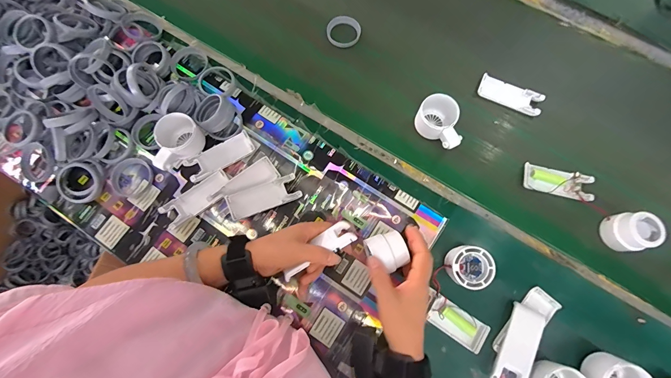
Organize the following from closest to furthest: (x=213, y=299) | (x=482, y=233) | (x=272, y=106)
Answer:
(x=213, y=299), (x=482, y=233), (x=272, y=106)

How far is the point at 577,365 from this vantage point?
41.6cm

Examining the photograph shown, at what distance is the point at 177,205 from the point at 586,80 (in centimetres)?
71.9

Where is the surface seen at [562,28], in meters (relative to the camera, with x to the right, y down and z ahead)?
(0.415, -0.295, 0.577)

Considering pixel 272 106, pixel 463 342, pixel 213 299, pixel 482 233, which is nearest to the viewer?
pixel 213 299

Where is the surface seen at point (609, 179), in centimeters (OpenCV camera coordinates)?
(42.6, -1.5, 48.9)

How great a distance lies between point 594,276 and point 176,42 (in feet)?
2.492

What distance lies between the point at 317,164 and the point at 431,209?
186mm

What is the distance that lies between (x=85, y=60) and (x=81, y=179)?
179 millimetres

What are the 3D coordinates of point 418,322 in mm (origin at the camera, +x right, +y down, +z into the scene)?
(97, 156, 367)

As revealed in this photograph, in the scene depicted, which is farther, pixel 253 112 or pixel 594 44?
pixel 594 44

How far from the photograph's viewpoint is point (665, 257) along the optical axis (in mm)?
476

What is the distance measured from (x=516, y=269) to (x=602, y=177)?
0.210 metres

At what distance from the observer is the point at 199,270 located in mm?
384

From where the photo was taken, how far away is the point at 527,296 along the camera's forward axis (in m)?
0.440

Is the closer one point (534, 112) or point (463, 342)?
point (463, 342)

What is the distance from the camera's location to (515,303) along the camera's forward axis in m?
0.430

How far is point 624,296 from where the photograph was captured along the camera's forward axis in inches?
17.45

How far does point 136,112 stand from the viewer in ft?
1.634

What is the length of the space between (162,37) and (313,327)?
53.8 cm

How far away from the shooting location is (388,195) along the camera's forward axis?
1.571 ft

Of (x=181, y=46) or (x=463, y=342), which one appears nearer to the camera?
(x=463, y=342)

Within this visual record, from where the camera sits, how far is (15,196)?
1.042 meters
